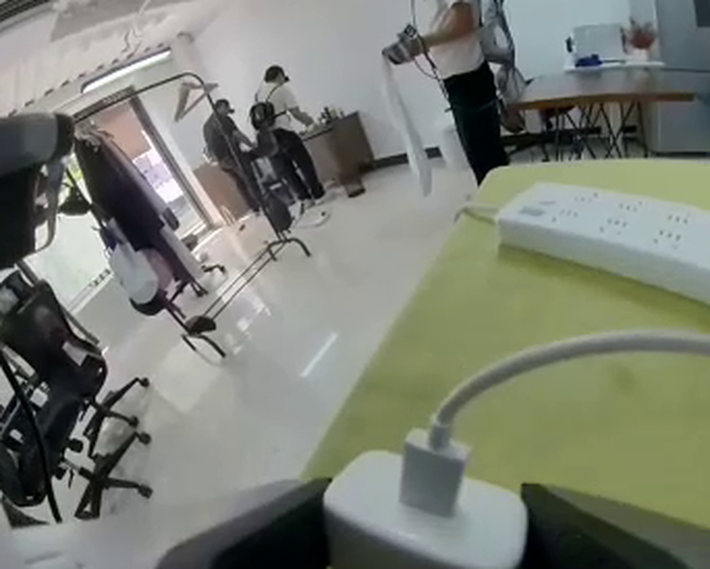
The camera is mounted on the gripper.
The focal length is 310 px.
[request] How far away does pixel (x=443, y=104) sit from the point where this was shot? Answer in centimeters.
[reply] 306
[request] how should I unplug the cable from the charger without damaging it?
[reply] Hold the charger steady and pull straight out on the plug body, not on the cable.
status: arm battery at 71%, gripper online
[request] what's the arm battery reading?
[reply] The arm battery is at 71%.
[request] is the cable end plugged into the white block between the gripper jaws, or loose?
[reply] It's plugged into the white block.
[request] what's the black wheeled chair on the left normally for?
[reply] Sitting at a desk
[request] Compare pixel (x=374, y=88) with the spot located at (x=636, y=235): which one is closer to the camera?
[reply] spot located at (x=636, y=235)
